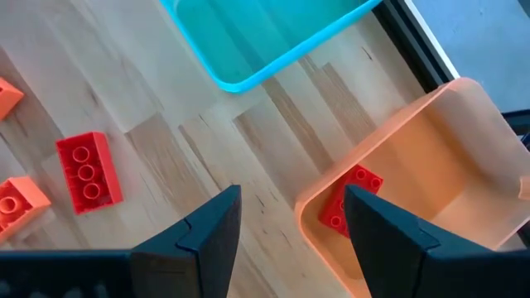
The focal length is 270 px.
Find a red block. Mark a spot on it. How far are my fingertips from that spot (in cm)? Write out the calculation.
Where the fingertips would meet: at (296, 195), depth ≈ 10.9 cm
Red block: at (85, 157), depth ≈ 22.8 cm
Ahead = object depth - fingertip depth = 22.8 - 10.9 = 11.9 cm
Right of the fingertips ≈ -16.9 cm
Down from the fingertips ≈ -1.2 cm
Distance = sqrt(ahead^2 + right^2 + down^2) = sqrt(11.9^2 + (-16.9)^2 + (-1.2)^2) = 20.7 cm
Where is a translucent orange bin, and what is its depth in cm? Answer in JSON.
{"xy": [448, 156], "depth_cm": 27.9}
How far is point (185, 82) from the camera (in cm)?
25.6
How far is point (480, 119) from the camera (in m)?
0.229
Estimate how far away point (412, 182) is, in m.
0.275
